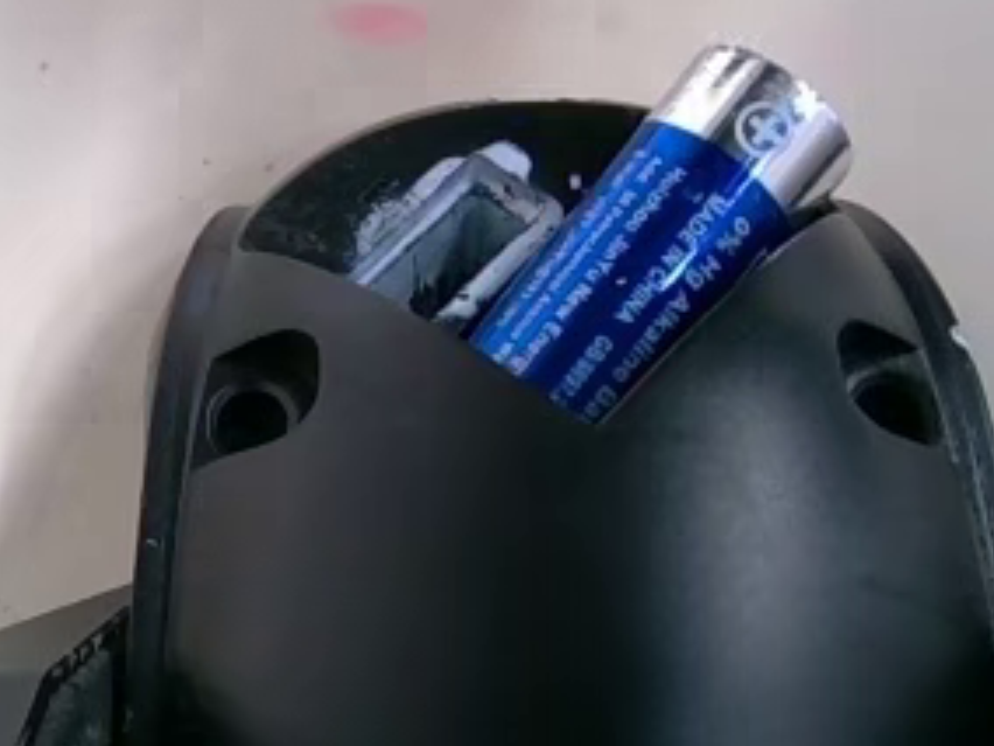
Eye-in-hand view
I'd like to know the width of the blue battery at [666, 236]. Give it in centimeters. Approx. 1.1 cm.
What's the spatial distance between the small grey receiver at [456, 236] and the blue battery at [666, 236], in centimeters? Approx. 1.6 cm.
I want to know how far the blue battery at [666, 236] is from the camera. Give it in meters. Approx. 0.090 m.
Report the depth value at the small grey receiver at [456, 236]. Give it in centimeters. Approx. 9.8 cm.
